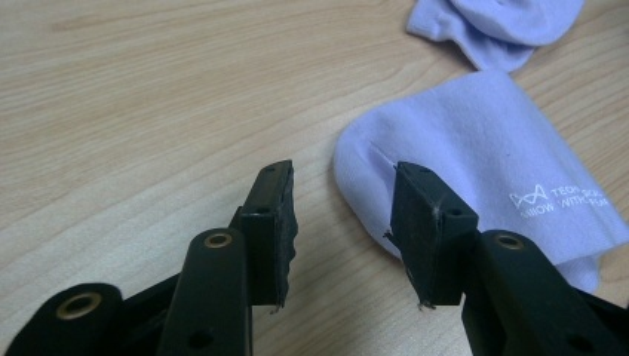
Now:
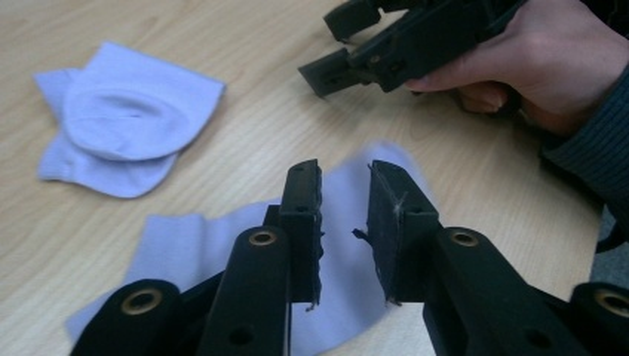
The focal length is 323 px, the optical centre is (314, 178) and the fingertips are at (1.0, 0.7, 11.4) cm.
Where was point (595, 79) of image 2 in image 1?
out of view
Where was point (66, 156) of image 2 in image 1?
[439, 15]
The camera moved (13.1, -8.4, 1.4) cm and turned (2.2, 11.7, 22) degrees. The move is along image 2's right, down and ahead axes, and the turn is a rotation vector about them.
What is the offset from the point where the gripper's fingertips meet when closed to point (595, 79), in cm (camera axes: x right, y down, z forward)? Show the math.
Same point in image 1: out of view, so can't triangulate
Depth ≈ 17.4 cm
Right of the camera ≈ 15.3 cm
Down from the camera ≈ -5.4 cm
Offset = (right, down, depth) - fingertips = (15.3, -5.4, 17.4) - (1.0, 0.7, 11.4) = (14.3, -6.1, 6.0) cm
If I closed now, would that point be between the fingertips? no
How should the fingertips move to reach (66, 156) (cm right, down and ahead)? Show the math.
Same point in image 1: (439, 15)
Lens distortion: small
With the camera's turn undone = (439, 15) rotated by (-2.2, -11.7, -22) degrees = (305, 15)
Shift in x = 305 - 66 = 239 px
Pixels from centre = 305 - 314 = -9 px
Depth = (focal length * move right - pixels from centre * move ahead) / shift = (323 * 13.1 - (-9) * 1.4) / 239 = (4231.3 - (-12.6)) / 239 = 4243.9 / 239 = 17.8 cm
Right of the camera ≈ -13.9 cm
Down from the camera ≈ -1.2 cm
Offset = (right, down, depth) - fingertips = (-13.9, -1.2, 17.8) - (1.0, 0.7, 11.4) = (-14.9, -1.9, 6.4) cm
If I closed now, would that point be between the fingertips? no
